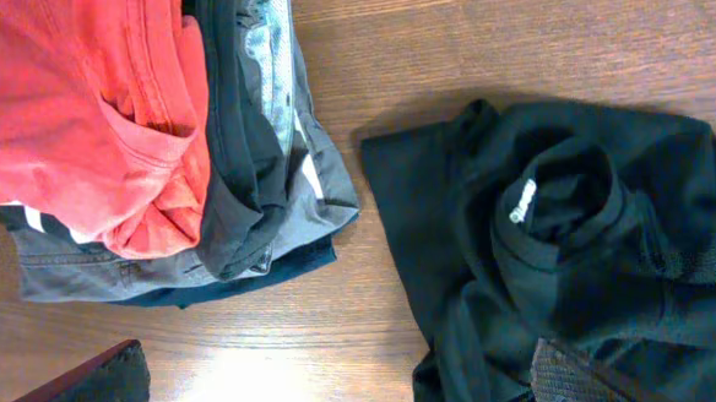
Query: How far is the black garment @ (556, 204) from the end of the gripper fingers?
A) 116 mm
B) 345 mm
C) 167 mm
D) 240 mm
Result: D)
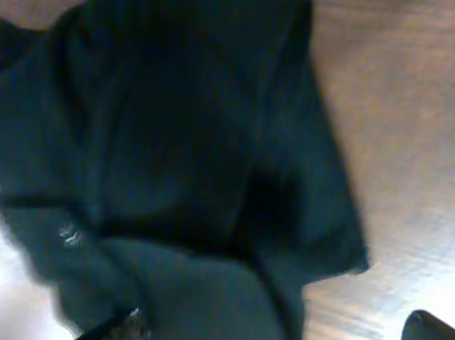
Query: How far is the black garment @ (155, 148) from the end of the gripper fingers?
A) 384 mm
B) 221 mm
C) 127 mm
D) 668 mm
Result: C)
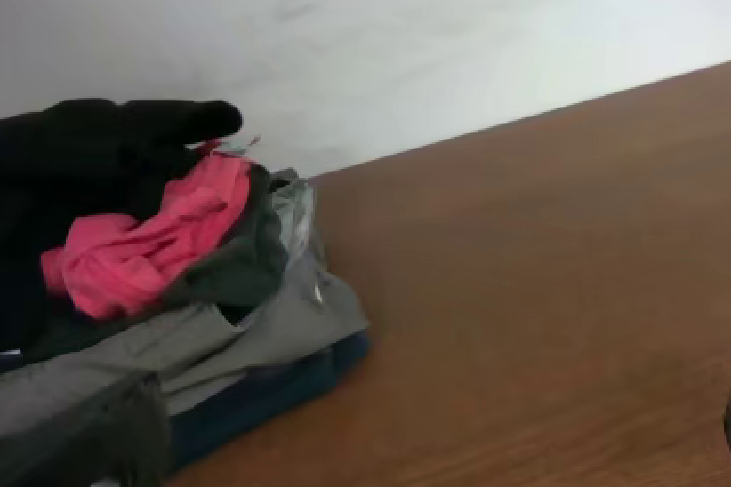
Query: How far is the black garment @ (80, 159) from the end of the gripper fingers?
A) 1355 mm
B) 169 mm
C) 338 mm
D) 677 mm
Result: C)
